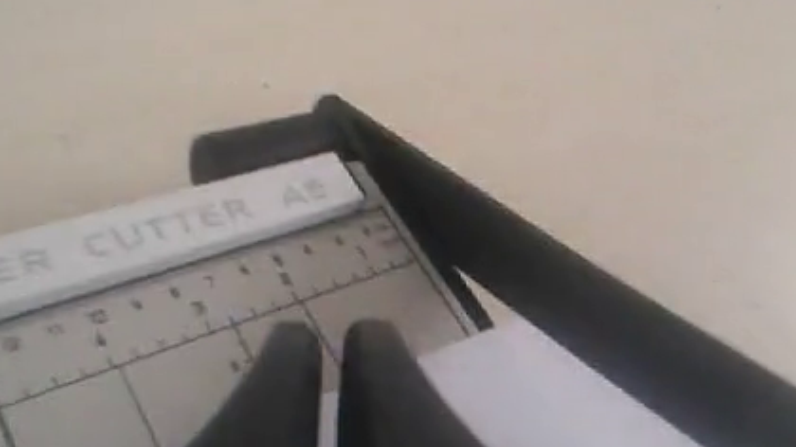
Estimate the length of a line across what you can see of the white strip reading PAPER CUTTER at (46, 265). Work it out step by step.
Real size ≈ 1.8 cm
Endpoints: (37, 228), (56, 303)
Size in the image = √((56 − 37)² + (303 − 228)²) = 77 px
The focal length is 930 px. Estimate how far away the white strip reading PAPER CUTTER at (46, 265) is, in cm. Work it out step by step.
Distance from the camera = focal length × real size / size in the image = 930 × 1.8 / 77 = 21.7 cm
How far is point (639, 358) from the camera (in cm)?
21.4
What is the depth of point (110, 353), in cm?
21.2
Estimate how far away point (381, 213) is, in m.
0.265
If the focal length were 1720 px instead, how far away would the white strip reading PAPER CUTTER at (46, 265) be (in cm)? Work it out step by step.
Distance from the camera = focal length × real size / size in the image = 1720 × 1.8 / 77 = 40.2 cm
